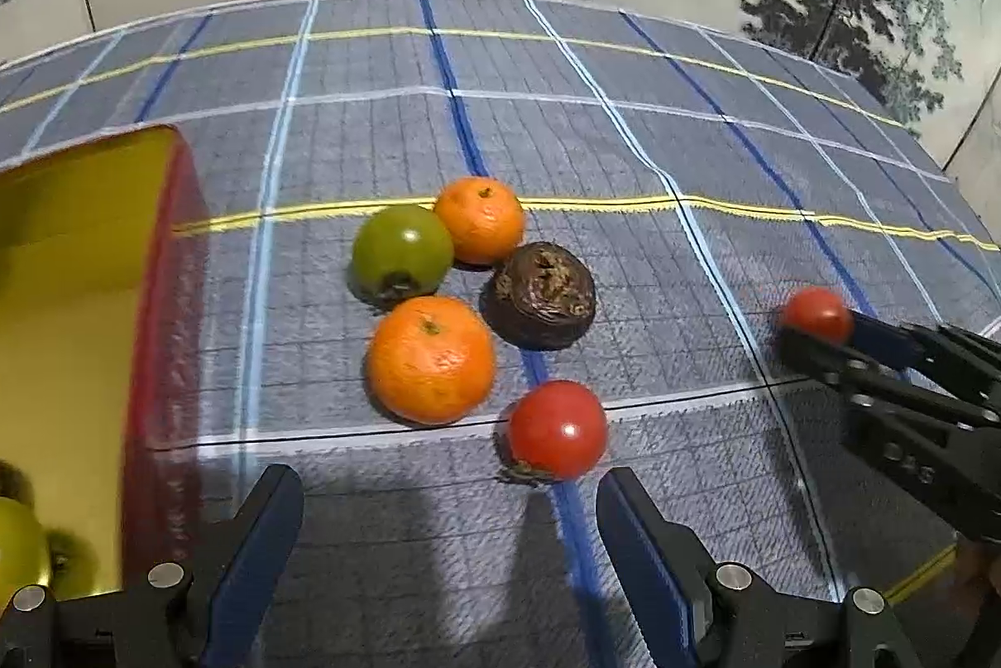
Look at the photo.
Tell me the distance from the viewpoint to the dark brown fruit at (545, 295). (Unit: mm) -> 171 millimetres.
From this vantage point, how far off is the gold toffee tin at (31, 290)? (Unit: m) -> 0.182 metres.
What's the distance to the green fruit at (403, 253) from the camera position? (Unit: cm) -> 17.1 centimetres.
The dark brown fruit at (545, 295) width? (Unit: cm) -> 4.1 centimetres.
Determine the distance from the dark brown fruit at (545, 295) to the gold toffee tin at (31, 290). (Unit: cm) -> 23.1 centimetres.
